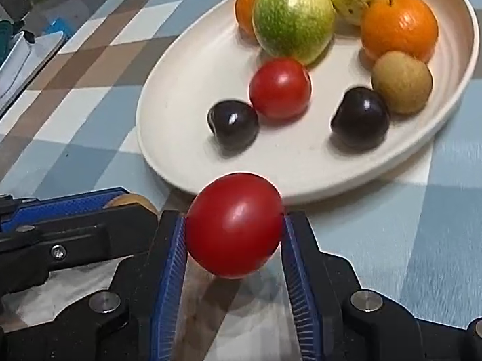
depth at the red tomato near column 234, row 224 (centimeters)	12.3
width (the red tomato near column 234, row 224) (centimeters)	3.5
